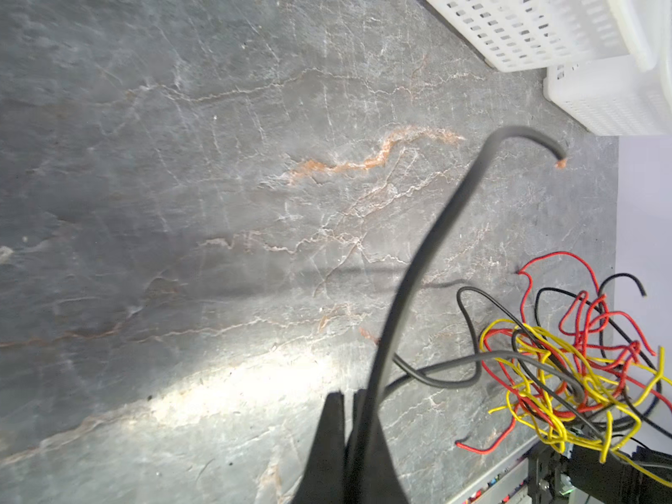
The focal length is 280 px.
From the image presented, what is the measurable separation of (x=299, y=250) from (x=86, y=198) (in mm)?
95

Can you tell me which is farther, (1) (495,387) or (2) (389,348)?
(1) (495,387)

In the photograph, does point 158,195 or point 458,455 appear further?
point 458,455

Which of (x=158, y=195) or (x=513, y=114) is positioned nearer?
(x=158, y=195)

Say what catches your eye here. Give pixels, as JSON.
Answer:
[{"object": "cables", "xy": [566, 371]}]

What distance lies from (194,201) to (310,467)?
11.6cm

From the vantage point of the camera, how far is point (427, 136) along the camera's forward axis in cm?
22.4

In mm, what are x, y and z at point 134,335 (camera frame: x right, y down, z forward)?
(-87, 34, 125)

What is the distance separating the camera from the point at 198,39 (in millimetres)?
135

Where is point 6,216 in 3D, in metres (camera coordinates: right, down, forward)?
(-0.118, -0.012, 0.104)

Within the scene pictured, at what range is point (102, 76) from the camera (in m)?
0.12

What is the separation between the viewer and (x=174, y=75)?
5.12 inches

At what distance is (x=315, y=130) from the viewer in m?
0.17

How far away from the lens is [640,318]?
52.2cm

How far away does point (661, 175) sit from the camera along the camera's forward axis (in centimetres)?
49.5

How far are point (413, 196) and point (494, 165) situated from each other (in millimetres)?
123

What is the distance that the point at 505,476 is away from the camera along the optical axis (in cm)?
31.0

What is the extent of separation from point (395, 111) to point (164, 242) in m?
0.17
